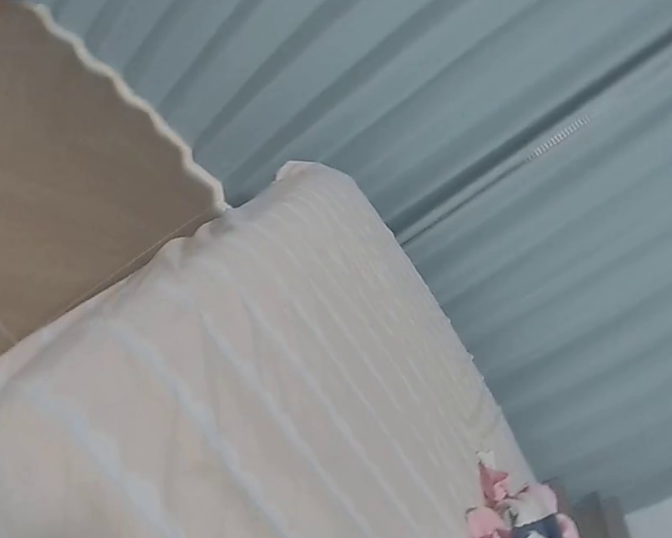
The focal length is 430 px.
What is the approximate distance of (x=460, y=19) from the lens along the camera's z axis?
1263 millimetres

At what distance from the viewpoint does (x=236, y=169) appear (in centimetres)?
151.7

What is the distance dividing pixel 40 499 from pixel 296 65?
56.83 inches

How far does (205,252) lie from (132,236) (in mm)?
679

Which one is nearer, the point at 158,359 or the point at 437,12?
the point at 158,359

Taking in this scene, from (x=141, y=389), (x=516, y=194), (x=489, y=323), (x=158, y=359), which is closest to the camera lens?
(x=141, y=389)

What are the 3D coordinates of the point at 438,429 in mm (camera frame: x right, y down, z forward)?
(172, 247, 671)

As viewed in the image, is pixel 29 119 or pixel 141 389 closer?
pixel 141 389

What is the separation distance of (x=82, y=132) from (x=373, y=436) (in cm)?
114.0

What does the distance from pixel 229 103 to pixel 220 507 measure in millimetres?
1434

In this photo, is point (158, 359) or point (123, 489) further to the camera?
point (158, 359)

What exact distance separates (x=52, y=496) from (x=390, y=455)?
392 millimetres

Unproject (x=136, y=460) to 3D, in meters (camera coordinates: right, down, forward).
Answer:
(-0.104, 0.101, 0.198)

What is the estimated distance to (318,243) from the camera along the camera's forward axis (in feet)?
2.245

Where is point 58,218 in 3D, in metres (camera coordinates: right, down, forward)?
(-0.584, -0.135, 0.819)

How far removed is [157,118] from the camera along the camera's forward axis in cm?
148.2

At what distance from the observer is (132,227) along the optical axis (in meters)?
1.021

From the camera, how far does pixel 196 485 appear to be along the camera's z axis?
223 millimetres

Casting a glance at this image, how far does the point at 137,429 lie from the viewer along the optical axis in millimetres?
213

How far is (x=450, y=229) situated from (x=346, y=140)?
0.437 metres

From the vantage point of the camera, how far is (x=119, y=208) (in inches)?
40.27

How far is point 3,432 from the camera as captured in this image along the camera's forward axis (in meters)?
0.152

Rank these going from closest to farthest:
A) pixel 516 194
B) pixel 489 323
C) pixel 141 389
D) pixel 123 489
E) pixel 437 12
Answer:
pixel 123 489 < pixel 141 389 < pixel 437 12 < pixel 516 194 < pixel 489 323
